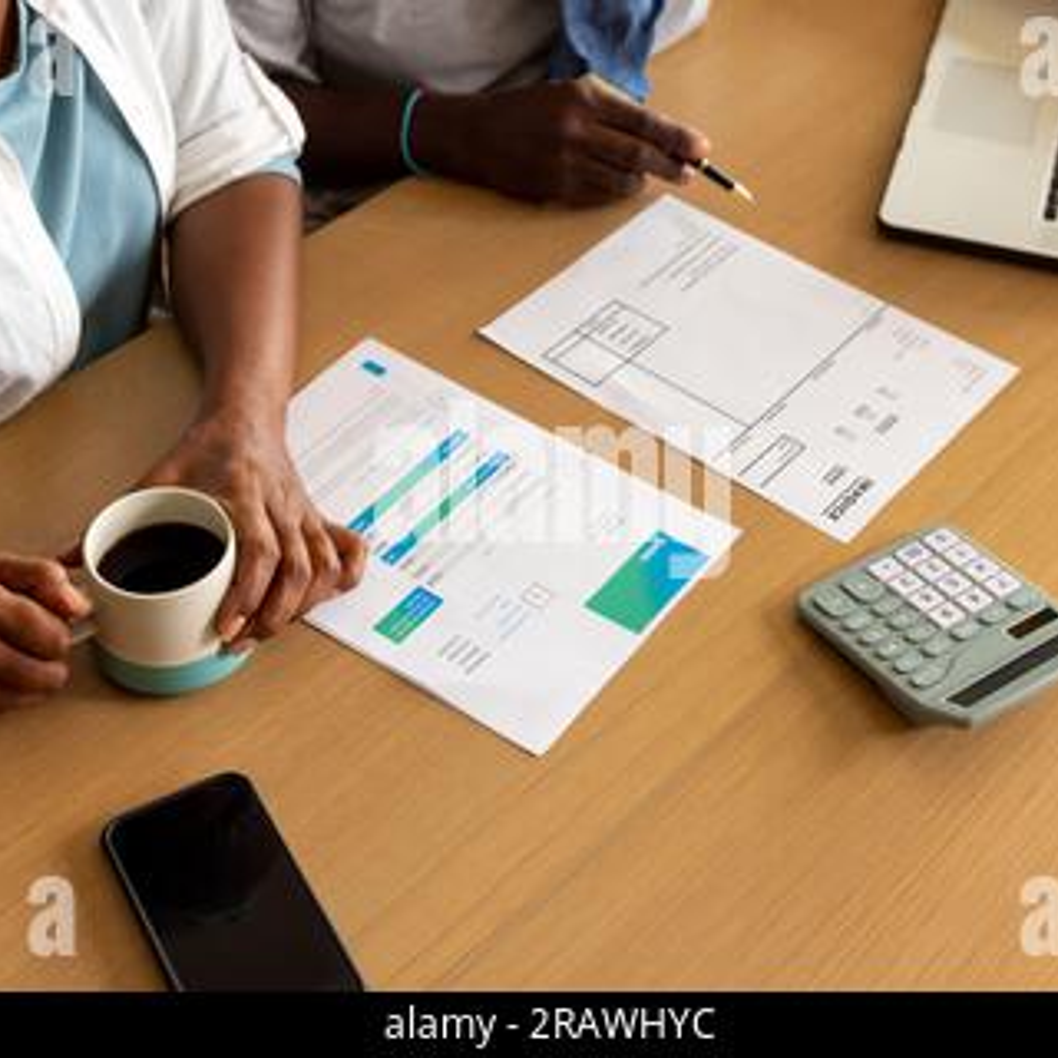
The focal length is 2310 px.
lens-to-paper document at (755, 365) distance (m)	1.50
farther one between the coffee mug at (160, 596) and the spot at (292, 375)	spot at (292, 375)
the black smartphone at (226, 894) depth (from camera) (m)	1.23
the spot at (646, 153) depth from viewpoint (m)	1.59
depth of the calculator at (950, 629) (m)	1.34
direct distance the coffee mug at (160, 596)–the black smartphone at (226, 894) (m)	0.16
